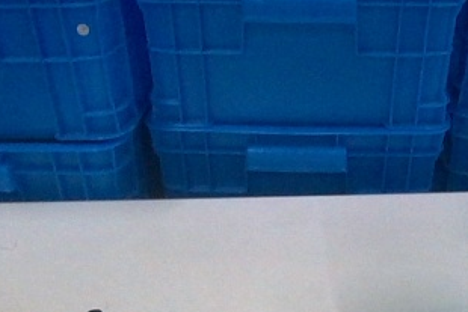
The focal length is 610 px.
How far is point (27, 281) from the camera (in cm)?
49.8
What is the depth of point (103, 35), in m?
0.54
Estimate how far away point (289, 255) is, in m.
0.53
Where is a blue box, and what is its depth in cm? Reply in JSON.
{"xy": [323, 44], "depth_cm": 58.0}
